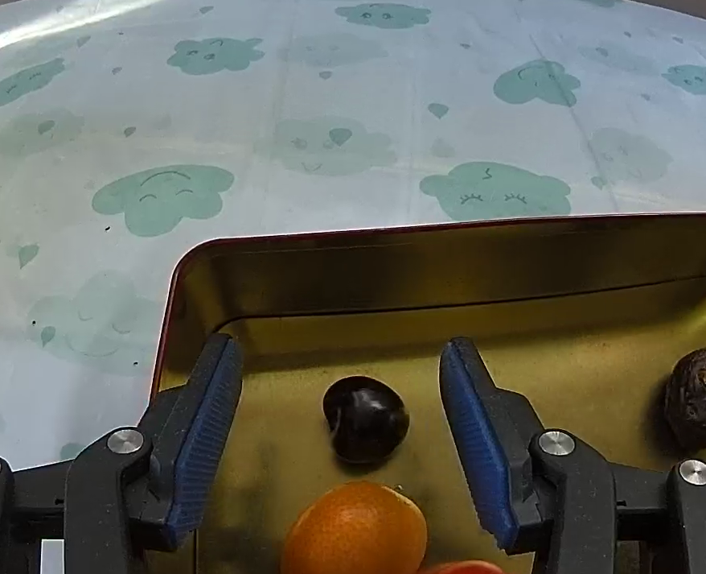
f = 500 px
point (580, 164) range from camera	23.2 centimeters.
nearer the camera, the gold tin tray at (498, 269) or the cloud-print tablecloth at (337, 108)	The gold tin tray.
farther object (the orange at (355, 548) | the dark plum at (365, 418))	The dark plum.
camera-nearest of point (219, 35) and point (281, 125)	Point (281, 125).
